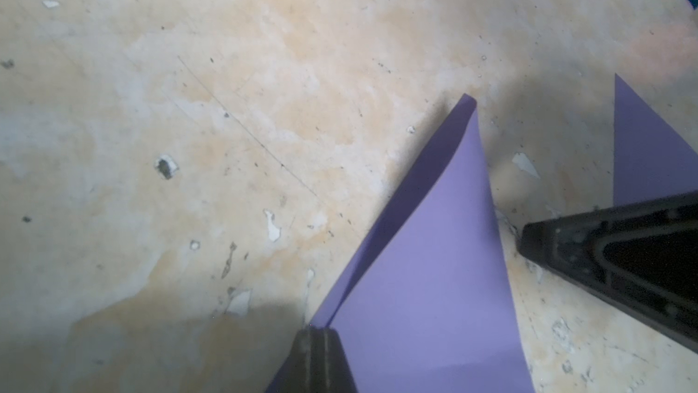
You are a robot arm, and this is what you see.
the paper at column 423, row 320 forward separation from fingertips along the tool axis = 0.008 m.
the paper at column 423, row 320 lateral offset from jaws = Right by 0.033 m.
